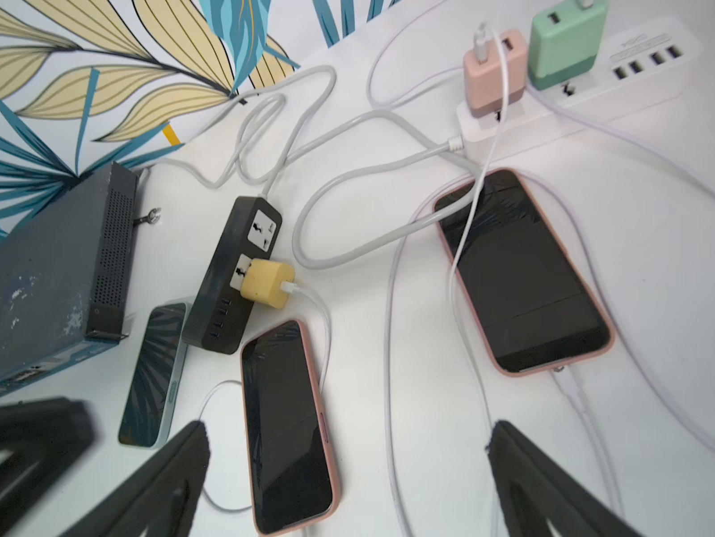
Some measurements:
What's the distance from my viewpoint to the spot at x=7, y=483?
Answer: The camera is 0.076 m from the spot at x=7, y=483.
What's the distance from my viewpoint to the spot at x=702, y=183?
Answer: The camera is 0.209 m from the spot at x=702, y=183.
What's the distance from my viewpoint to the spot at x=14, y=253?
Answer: The camera is 0.526 m from the spot at x=14, y=253.
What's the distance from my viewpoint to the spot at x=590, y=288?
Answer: The camera is 0.216 m from the spot at x=590, y=288.
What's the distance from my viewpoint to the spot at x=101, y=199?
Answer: The camera is 0.458 m from the spot at x=101, y=199.
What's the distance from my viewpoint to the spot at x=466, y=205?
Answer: The camera is 0.250 m from the spot at x=466, y=205.
